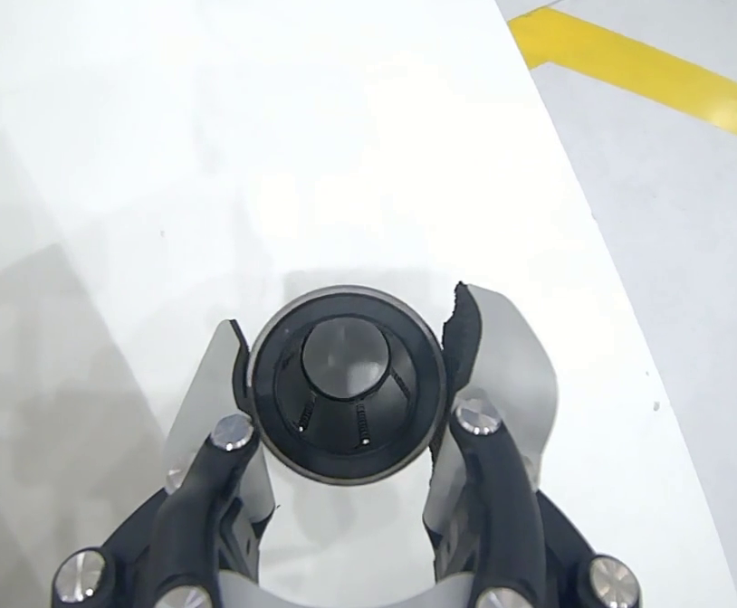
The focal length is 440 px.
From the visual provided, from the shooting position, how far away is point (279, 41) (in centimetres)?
18.0

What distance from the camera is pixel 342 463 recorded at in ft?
0.34

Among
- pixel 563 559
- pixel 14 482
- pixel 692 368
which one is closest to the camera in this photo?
pixel 563 559

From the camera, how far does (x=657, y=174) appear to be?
789 mm

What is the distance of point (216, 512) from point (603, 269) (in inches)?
7.04

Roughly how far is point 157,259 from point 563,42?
887 mm

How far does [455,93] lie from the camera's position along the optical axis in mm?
182

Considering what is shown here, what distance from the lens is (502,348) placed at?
93 mm

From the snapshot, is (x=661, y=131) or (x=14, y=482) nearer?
(x=14, y=482)

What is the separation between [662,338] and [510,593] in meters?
0.90

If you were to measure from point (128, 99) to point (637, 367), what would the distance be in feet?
0.81

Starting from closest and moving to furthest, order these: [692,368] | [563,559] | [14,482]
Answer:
[563,559]
[14,482]
[692,368]

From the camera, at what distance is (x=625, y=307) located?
7.35 inches

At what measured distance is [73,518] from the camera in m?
0.18

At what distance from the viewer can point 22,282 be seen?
0.18m

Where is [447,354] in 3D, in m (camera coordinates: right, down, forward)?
(0.019, 0.013, 0.106)

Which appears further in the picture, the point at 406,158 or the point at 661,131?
the point at 661,131

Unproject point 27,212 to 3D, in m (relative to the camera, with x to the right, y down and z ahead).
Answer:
(-0.144, -0.039, 0.176)

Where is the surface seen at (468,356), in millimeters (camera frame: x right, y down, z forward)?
(22, 12, 95)

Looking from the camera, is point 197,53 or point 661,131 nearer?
point 197,53

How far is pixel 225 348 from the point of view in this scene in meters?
0.11

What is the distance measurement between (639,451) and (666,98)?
0.87 meters

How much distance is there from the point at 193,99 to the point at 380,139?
0.260ft
